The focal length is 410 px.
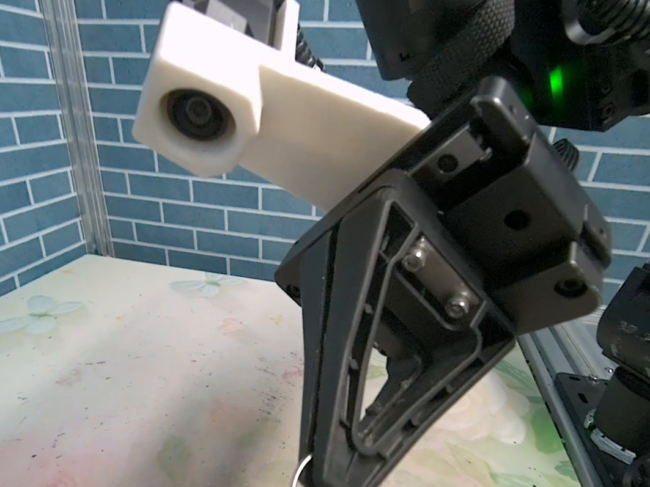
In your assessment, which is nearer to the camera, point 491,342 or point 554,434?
point 491,342

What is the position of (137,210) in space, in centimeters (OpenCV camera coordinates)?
(-34.4, -5.2, 74.6)

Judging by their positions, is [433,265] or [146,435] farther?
[146,435]

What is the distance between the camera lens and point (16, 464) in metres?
0.288

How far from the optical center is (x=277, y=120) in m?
0.128

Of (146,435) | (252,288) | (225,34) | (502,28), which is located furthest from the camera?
(252,288)

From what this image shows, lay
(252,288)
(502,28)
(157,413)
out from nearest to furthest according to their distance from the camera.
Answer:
1. (502,28)
2. (157,413)
3. (252,288)

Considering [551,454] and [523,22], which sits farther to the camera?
[551,454]

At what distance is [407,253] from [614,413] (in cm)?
34.2

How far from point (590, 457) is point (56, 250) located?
0.783 m

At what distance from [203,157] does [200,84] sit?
19 mm

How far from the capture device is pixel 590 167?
1.999 feet

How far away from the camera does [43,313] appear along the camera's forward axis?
1.665 feet

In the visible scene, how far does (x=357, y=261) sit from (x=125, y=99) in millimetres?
707

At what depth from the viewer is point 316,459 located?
3.61 inches

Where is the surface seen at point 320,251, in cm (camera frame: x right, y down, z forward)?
(-0.2, 0.4, 13.4)

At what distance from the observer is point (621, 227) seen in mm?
621

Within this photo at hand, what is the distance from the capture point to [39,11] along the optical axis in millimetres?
651

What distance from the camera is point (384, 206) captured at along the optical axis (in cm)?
11.4

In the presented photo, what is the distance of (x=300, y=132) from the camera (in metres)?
0.131

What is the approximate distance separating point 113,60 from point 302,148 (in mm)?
681

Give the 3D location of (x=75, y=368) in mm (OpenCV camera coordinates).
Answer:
(-270, 125, 408)

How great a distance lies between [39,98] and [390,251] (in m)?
0.732
